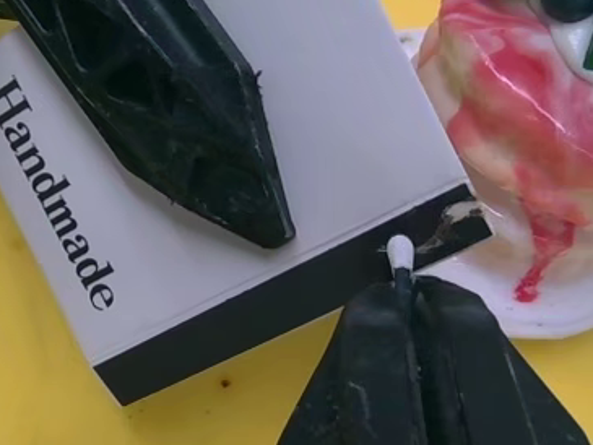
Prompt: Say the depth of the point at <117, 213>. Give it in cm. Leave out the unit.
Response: 12.1

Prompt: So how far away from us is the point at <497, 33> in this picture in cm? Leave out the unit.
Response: 15.3

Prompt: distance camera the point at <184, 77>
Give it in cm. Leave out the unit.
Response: 10.1

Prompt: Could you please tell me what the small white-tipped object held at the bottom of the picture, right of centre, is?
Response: It is a match with a white head and a dark stick.

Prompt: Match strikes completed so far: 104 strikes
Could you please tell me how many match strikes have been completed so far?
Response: So far, 104 strikes have been completed.

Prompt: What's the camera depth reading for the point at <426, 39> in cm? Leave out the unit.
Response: 17.9

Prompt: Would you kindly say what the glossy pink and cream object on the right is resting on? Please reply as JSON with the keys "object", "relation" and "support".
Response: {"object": "glossy pink and cream object", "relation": "on", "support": "white dish"}

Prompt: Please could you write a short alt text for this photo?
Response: A dark gripper holds a match against the black side of a white box on a yellow surface.

